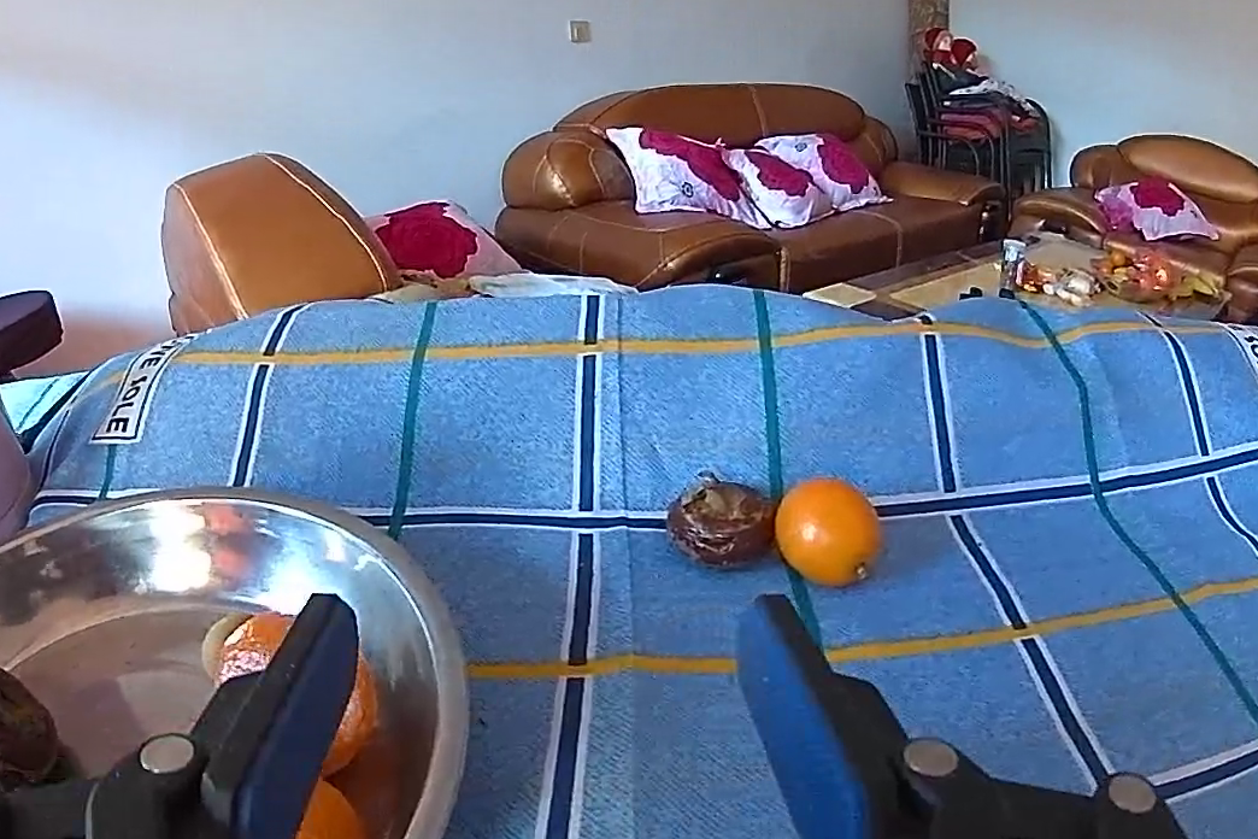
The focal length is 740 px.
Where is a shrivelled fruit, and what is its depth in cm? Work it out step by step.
Pixel: (718, 523)
Opposite edges: (671, 506), (772, 541)
Apparent size = √((772 − 671)² + (541 − 506)²) = 107 px
Real size ≈ 4.0 cm
Depth = focal length × real size ÷ apparent size = 740 × 4.0 ÷ 107 = 27.7 cm
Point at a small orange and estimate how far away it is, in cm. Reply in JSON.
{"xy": [826, 523], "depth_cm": 24.3}
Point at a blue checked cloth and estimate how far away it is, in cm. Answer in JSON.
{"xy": [1107, 578], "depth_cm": 22.4}
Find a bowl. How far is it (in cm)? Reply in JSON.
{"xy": [97, 605], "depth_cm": 25.0}
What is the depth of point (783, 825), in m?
0.167
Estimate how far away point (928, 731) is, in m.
0.184
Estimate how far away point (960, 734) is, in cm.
18.0
